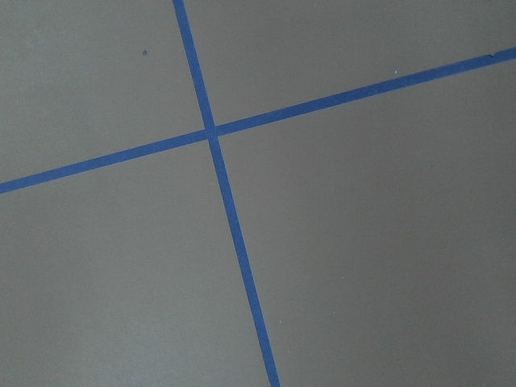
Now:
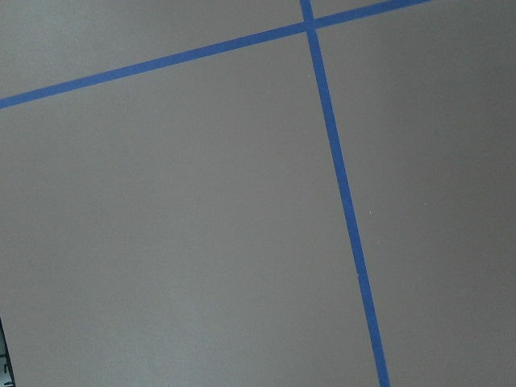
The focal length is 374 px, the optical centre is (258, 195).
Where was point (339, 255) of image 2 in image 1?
[253, 361]
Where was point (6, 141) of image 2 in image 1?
out of view
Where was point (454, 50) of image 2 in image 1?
[359, 153]
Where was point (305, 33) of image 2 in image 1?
[206, 141]
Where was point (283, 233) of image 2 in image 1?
[196, 340]
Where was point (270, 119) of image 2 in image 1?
[177, 226]
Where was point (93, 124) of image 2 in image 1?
out of view
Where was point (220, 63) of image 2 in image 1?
[123, 169]
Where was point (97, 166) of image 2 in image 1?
[5, 275]
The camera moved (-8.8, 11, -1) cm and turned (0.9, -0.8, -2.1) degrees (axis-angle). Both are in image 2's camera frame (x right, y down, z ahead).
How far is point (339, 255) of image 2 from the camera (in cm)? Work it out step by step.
Same point in image 1: (253, 361)
Lens distortion: small
Corrected for the turn = (253, 361) rotated by (-0.9, 0.8, 2.1) degrees = (252, 368)
Disparity in y = 368 - 255 = 113 px
Pixels from centre = 368 - 195 = 173 px
Depth = (focal length * move down - pixels from centre * move ahead) / disparity = (374 * 11 - 173 * (-1)) / 113 = (4114 - (-173)) / 113 = 4287 / 113 = 37.9 cm
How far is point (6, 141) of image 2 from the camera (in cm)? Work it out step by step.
Same point in image 1: out of view, so can't triangulate
Depth by eye ~ 40.4 cm
